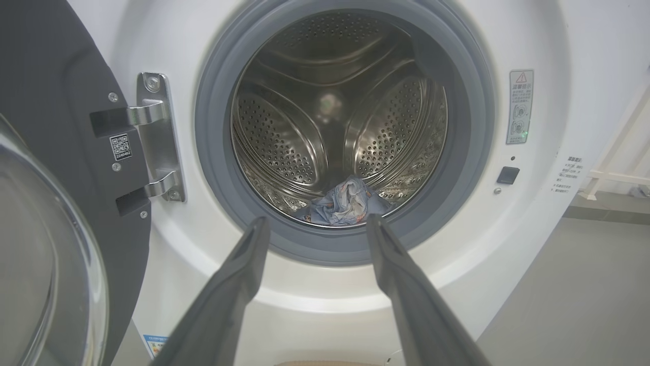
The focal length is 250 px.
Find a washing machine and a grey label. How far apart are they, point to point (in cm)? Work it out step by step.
Washing machine: at (452, 100), depth: about 26.5 cm
Grey label: at (520, 75), depth: about 23.6 cm
Offset across the image: about 5.7 cm
Depth offset = 26.5 - 23.6 = 2.9 cm
Straight-line distance = sqrt(offset across the image^2 + depth offset^2) = sqrt(5.7^2 + 2.9^2) = 6.4 cm
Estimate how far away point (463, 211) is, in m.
0.310
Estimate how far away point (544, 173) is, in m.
0.273
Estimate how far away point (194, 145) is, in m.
0.251
